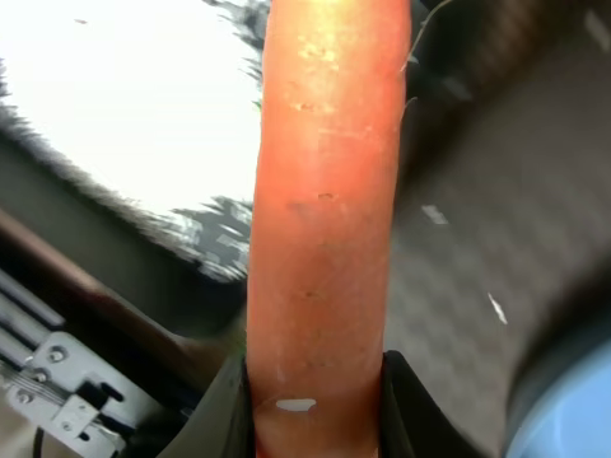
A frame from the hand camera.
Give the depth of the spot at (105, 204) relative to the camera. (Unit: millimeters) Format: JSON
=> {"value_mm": 218}
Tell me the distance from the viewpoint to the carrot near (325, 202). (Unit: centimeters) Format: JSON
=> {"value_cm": 7.0}
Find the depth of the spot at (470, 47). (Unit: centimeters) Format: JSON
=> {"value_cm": 16.9}
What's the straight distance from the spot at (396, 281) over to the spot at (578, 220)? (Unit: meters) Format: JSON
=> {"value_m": 0.088}
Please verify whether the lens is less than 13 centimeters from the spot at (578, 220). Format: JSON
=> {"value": false}
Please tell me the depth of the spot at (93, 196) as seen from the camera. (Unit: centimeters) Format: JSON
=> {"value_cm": 21.8}
